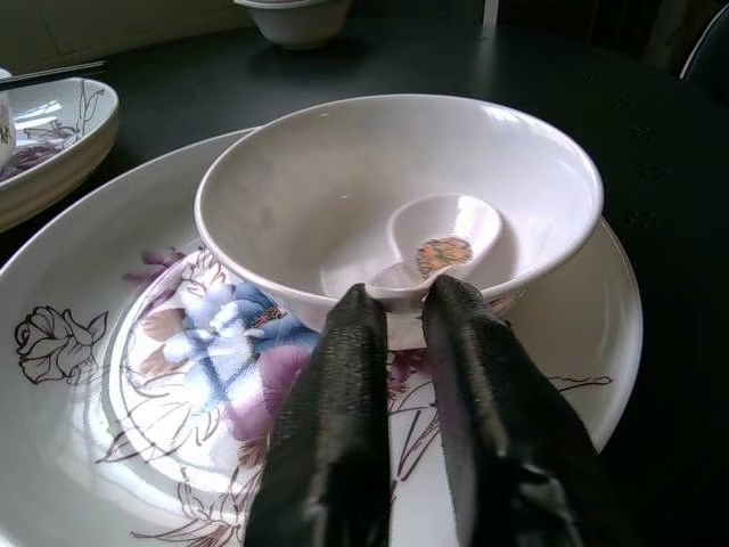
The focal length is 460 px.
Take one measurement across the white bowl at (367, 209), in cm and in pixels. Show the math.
True span: about 12.8 cm
Endpoints: (201, 232), (599, 178)
Apparent span = sqrt((599 - 201)^2 + (232 - 178)^2) = 402 px
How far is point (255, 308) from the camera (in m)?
0.179
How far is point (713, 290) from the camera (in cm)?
17.3
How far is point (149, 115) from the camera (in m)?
0.356
